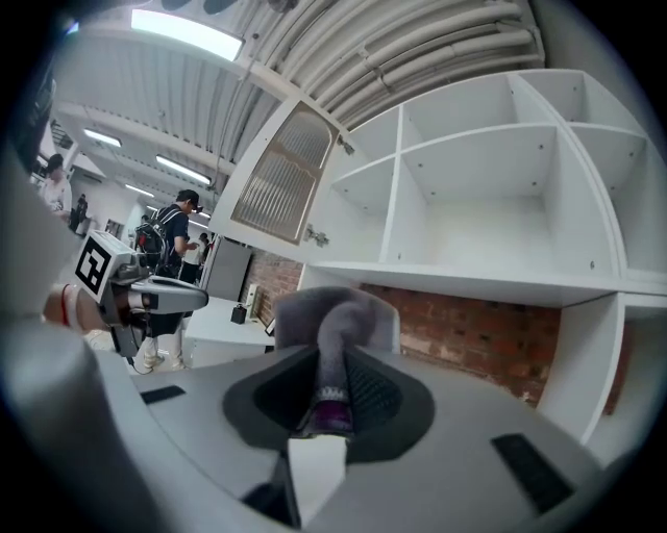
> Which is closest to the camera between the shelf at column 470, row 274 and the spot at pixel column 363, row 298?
the spot at pixel column 363, row 298
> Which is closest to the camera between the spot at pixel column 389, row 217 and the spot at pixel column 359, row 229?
the spot at pixel column 389, row 217
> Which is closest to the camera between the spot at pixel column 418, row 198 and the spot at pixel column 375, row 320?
the spot at pixel column 375, row 320
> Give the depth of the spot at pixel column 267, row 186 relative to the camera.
0.411 m
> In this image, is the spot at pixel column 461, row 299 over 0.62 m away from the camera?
no
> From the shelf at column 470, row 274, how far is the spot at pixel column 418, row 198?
0.324 m
